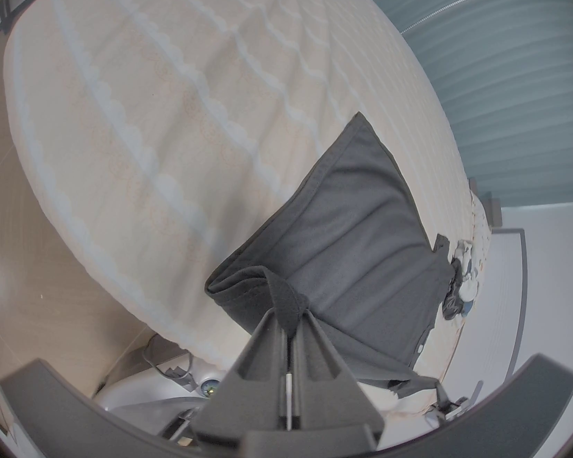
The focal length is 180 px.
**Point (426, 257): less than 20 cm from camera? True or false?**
false

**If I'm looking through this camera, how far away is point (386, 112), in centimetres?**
about 30 cm

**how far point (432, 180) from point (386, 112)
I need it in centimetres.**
about 27 cm

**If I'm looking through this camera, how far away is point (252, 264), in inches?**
about 6 in

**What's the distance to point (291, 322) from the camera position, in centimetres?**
about 8 cm

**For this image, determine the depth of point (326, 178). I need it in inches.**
about 8 in

